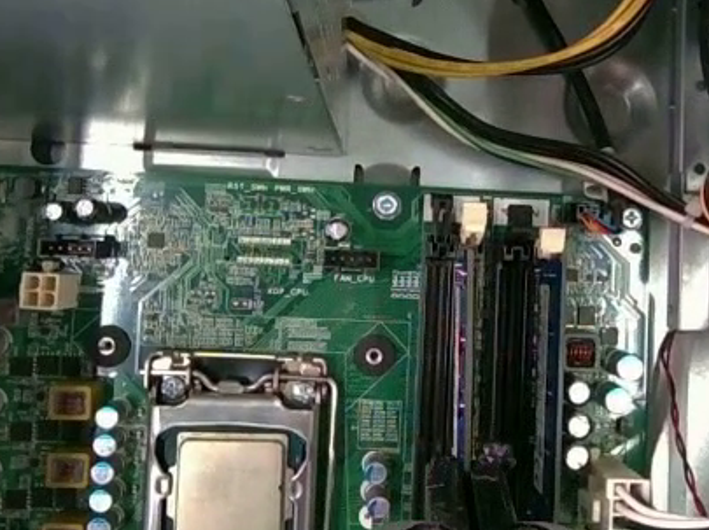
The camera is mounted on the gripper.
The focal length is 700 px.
The spot at [683, 362] is at a depth of 0.210 m.
The spot at [76, 207] is at a depth of 0.196 m.
In this image, the spot at [398, 273] is behind the spot at [286, 62] by roughly 0.091 m.
The distance from the camera to the spot at [573, 453] comes out to 0.189 m.
In this image, the depth of the spot at [163, 130] is roughly 0.182 m.
The estimated depth of the spot at [470, 228] from the camera is 0.189 m.
